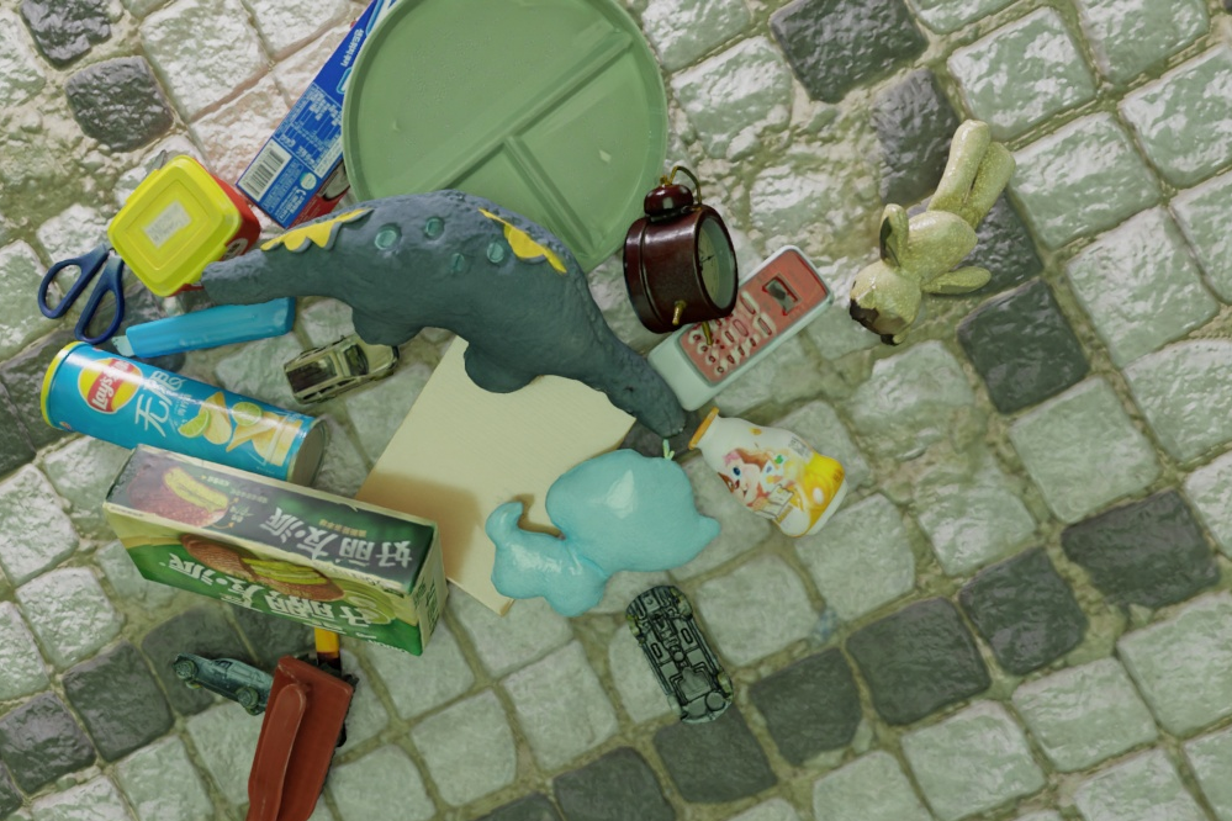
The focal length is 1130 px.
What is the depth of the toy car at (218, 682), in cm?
90.2
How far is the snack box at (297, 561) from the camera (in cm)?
83.9
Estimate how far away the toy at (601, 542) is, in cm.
82.8
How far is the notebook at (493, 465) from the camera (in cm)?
86.0
